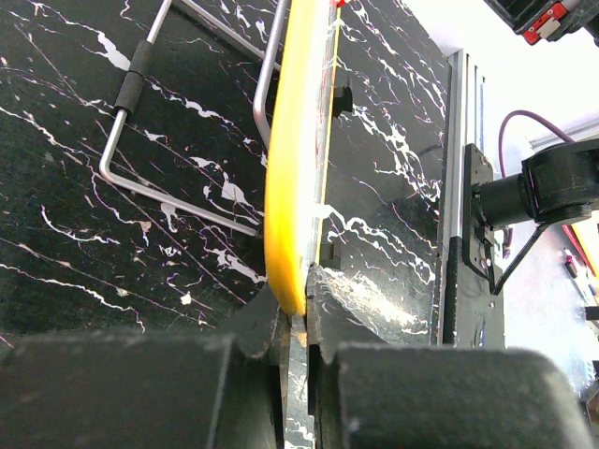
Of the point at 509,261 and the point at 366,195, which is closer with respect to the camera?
the point at 366,195

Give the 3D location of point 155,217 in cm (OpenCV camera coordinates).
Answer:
(-8.6, -0.6, 21.6)

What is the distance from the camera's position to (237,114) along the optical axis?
0.273 m

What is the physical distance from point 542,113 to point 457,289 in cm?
56.8

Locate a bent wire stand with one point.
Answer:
(134, 82)

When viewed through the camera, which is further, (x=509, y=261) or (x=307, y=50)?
(x=509, y=261)

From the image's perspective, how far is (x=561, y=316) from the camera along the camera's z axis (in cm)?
64.6

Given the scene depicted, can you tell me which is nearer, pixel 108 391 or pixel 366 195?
pixel 108 391

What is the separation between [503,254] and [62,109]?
0.548 metres

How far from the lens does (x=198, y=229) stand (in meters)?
0.232

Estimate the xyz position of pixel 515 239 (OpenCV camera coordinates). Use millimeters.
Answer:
(344, 19, 581)

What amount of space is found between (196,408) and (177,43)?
0.896 ft

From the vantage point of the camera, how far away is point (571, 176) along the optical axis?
15.65 inches

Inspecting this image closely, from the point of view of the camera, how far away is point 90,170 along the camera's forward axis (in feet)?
0.650

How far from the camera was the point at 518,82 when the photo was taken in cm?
69.8

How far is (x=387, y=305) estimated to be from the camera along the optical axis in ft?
1.113

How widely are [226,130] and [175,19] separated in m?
0.086

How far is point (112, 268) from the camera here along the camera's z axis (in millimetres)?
194
